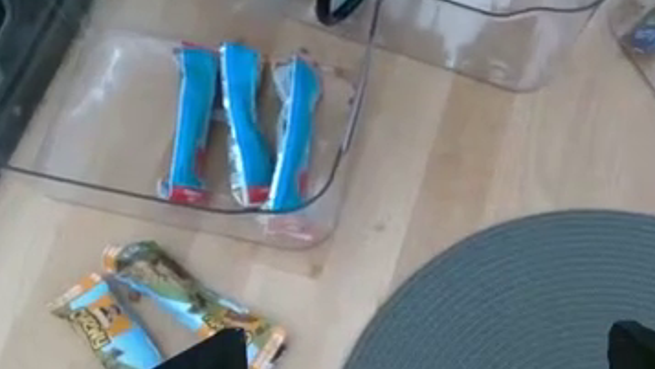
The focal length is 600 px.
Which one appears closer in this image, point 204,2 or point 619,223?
point 619,223

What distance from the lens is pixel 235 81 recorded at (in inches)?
17.50

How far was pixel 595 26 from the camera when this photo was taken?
0.467 m

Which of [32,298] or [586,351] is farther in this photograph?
[32,298]

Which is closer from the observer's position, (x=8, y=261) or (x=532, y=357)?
(x=532, y=357)

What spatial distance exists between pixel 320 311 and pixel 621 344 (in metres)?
0.316

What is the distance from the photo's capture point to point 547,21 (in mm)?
472

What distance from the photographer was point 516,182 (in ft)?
1.386

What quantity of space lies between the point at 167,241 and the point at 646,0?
415 mm

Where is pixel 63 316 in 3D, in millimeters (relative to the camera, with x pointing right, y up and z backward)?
(-177, -89, -403)

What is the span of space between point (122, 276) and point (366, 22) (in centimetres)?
26.8

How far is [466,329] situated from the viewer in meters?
0.385

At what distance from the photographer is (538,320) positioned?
0.382 meters

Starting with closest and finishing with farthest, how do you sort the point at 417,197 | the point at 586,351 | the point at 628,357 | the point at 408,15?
1. the point at 628,357
2. the point at 586,351
3. the point at 417,197
4. the point at 408,15

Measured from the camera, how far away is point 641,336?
0.301 feet

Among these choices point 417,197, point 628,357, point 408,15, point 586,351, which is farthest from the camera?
point 408,15

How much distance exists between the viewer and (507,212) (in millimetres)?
415

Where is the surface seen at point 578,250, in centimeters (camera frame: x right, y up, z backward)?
(17.4, -4.6, -39.7)

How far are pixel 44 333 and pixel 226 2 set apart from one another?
0.292 meters

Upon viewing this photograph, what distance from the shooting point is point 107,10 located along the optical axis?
1.699 feet

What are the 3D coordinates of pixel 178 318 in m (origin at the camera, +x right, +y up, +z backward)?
(-0.098, -0.089, -0.393)

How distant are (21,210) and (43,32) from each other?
0.140m

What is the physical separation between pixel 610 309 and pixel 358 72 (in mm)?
253
